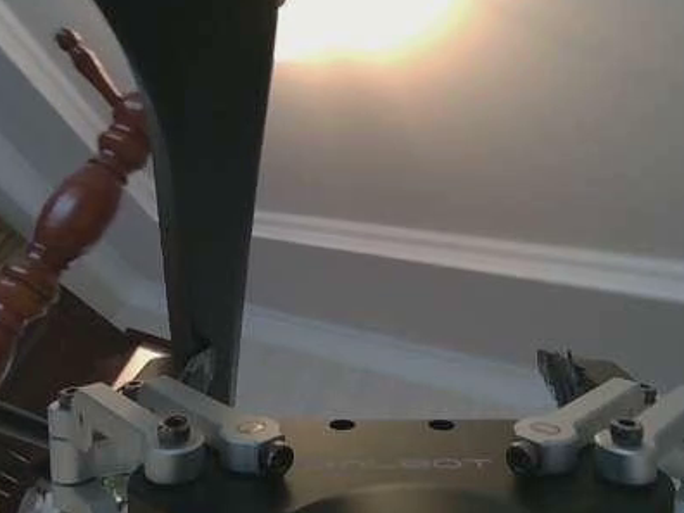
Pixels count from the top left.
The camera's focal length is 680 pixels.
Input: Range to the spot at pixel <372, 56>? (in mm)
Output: 2394 mm.
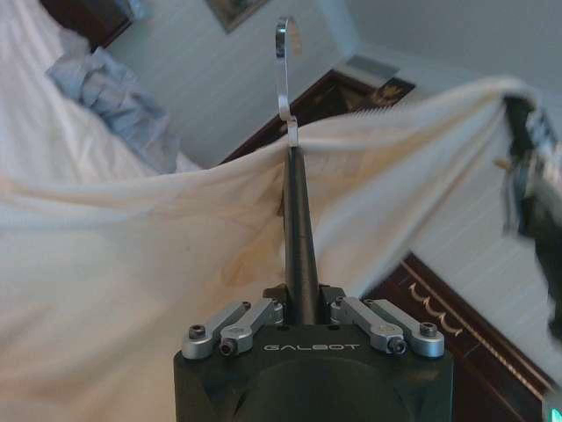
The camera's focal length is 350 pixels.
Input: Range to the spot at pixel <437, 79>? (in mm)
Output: 2719 mm.
